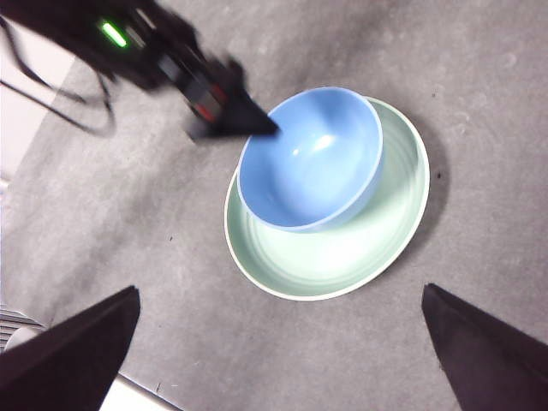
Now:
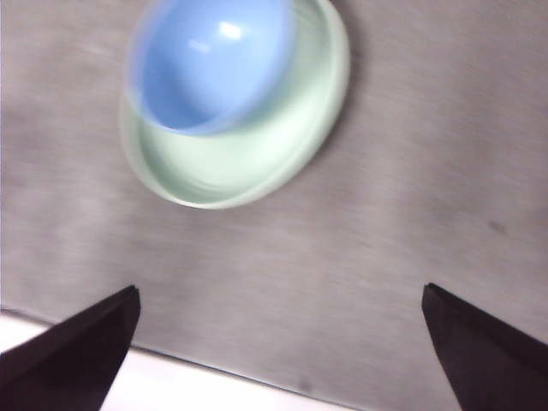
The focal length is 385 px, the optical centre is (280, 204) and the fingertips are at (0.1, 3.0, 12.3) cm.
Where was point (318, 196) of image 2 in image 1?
[393, 305]
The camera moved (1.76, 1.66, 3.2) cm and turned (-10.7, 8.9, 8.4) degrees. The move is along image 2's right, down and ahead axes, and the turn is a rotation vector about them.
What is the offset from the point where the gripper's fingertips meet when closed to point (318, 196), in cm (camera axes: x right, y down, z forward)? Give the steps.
Match in image 1: (393, 305)
Lens distortion: small
With the camera's turn undone = (393, 305) rotated by (10.7, -8.9, -8.4) degrees = (336, 217)
Parallax in y = 217 − 196 = 21 px
Pixels from centre = 217 − 204 = 13 px
Depth = (focal length × move down − pixels from centre × move ahead) ÷ parallax = (385 × 1.66 − 13 × 3.2) ÷ 21 = (639.1 − 41.6) ÷ 21 = 597.5 ÷ 21 = 28.5 cm
Right of the camera = (x − centre x) × depth ÷ focal length = (318 − 280) × 28.5 ÷ 385 = 2.8 cm
Down from the camera = (y − centre y) × depth ÷ focal length = (196 − 204) × 28.5 ÷ 385 = -0.6 cm
From the fingertips = (right, down, depth) − fingertips = (2.8, -0.6, 28.5) − (0.1, 3.0, 12.3) = (2.7, -3.6, 16.2) cm
Between the fingers? no
